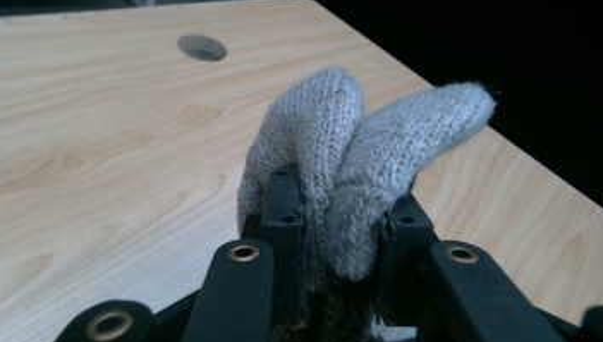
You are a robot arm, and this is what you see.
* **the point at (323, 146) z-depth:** 92 mm
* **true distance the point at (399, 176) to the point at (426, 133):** 13 mm
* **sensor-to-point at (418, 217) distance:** 80 mm
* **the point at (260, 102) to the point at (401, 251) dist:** 336 mm
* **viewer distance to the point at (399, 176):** 84 mm
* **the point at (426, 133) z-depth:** 87 mm
